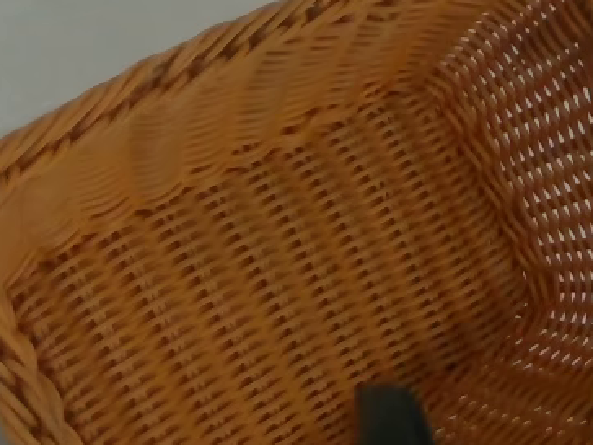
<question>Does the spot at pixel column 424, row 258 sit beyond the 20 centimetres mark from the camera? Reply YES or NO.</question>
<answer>YES.</answer>
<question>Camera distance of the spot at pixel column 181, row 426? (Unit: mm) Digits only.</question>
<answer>376</answer>
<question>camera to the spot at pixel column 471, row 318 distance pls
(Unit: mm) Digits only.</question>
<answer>451</answer>
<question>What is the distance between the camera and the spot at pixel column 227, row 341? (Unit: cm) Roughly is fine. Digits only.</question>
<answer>39</answer>
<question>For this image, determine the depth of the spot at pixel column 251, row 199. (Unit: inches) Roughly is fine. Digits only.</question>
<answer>16</answer>
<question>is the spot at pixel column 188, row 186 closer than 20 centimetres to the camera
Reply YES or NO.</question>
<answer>NO.</answer>
